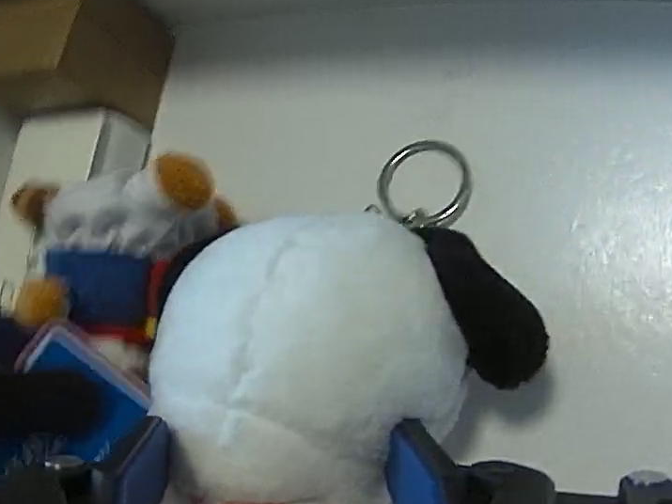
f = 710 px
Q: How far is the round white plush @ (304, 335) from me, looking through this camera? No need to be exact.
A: 14 centimetres
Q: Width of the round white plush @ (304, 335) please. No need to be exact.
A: 7 centimetres
